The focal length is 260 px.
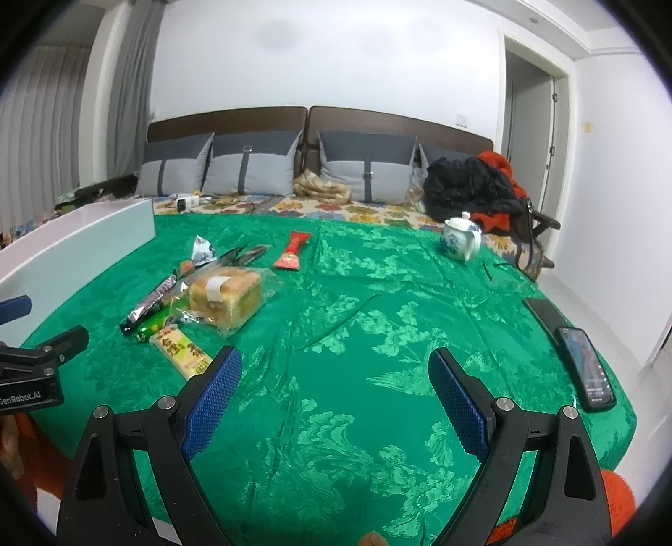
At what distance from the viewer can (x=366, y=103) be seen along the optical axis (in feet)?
4.499

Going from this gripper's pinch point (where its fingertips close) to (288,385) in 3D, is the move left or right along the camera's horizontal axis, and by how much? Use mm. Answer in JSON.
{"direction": "left", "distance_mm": 42}

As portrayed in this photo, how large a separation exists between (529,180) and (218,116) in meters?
2.667

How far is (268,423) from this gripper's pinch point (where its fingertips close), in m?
0.112

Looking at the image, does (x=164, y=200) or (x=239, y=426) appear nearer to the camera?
(x=239, y=426)

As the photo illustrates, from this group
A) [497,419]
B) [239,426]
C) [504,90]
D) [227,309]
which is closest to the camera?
[497,419]

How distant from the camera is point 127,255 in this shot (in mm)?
436

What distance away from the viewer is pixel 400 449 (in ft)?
0.557

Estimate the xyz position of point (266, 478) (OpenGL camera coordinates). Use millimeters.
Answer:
(-47, -141, -140)

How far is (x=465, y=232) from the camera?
499mm

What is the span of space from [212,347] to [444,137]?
171.2cm

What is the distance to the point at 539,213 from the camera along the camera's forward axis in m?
1.037

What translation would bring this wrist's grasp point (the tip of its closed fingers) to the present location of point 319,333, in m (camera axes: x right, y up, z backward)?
(-0.017, -0.026, -0.163)

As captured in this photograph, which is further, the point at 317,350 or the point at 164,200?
the point at 164,200

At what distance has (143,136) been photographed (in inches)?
54.48

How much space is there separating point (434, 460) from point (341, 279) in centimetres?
29.8

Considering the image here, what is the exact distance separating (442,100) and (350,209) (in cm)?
108.1

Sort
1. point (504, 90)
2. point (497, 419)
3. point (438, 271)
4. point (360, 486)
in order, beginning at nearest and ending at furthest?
point (497, 419), point (360, 486), point (438, 271), point (504, 90)

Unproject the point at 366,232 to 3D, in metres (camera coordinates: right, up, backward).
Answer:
(0.086, 0.120, -0.657)

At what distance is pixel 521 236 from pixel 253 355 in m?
1.353

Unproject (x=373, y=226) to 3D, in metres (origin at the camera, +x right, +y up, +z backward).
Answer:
(0.112, 0.148, -0.716)

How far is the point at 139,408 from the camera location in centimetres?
16.4

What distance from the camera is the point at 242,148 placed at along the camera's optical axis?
1316mm

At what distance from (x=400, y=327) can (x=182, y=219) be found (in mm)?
677

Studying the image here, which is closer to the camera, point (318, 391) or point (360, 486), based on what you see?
point (360, 486)

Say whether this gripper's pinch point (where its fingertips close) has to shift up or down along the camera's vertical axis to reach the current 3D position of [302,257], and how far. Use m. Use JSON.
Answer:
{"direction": "up", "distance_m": 0.076}

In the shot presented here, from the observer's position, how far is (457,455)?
0.161 metres
